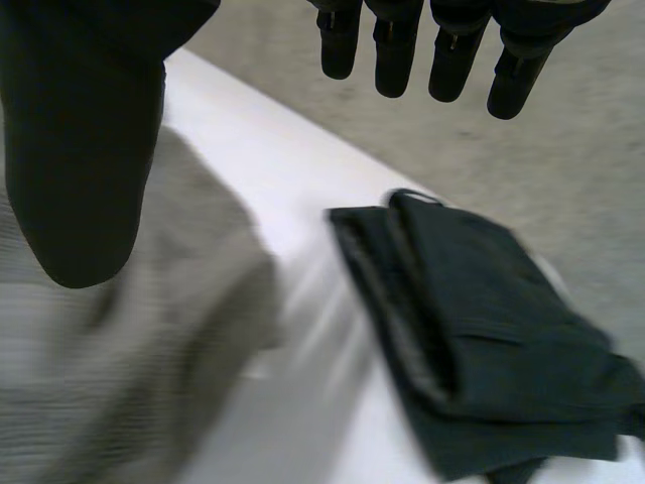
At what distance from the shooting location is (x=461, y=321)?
245mm

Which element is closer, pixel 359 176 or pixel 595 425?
pixel 595 425

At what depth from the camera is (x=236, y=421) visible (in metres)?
0.195

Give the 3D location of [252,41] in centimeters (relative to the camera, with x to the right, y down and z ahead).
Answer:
(-11.4, -33.8, 67.8)

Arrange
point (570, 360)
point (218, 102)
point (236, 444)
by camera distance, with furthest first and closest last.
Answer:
point (218, 102), point (570, 360), point (236, 444)

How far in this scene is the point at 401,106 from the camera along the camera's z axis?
2.110ft

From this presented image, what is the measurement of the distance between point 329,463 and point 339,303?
4.92 inches

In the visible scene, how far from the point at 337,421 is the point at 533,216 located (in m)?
0.561

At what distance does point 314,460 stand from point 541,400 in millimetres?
143

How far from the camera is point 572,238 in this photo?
639mm

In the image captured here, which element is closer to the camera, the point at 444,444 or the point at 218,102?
the point at 444,444

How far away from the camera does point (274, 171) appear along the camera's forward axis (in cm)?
45.2

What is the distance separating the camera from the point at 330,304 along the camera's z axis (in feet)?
0.989

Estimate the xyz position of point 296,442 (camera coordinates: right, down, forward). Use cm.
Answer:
(-1.1, 10.4, 20.2)

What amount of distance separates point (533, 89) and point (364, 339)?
0.497 metres

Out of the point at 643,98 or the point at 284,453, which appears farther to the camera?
the point at 643,98

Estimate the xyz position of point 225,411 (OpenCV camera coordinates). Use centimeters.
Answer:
(-4.6, 8.6, 19.6)

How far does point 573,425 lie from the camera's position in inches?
9.49

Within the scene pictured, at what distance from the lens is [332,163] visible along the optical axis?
56.5 cm

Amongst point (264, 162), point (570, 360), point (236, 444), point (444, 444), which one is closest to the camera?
point (236, 444)

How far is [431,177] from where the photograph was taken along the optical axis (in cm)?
67.3

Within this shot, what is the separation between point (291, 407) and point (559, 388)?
0.168 m

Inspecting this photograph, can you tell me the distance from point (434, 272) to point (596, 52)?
48.1 centimetres
